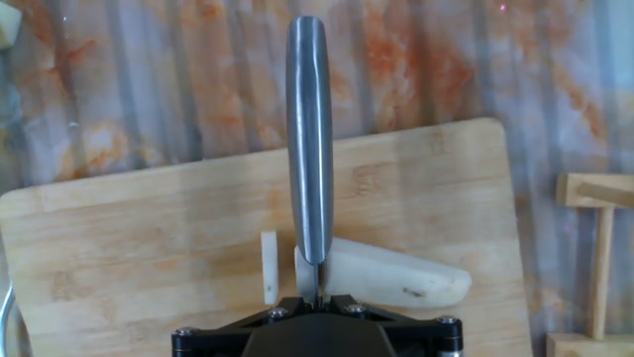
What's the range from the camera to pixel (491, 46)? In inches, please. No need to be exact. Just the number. 12
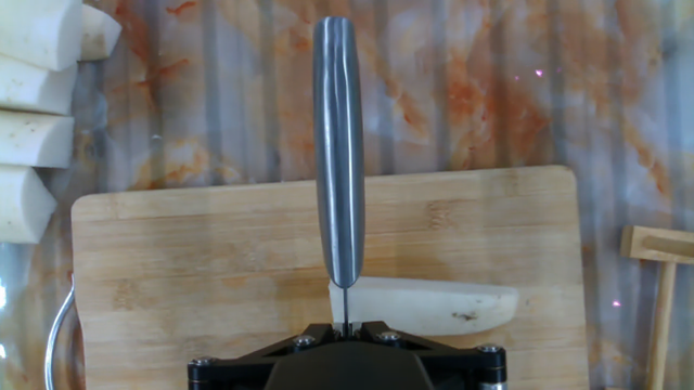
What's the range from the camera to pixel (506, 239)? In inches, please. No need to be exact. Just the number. 13
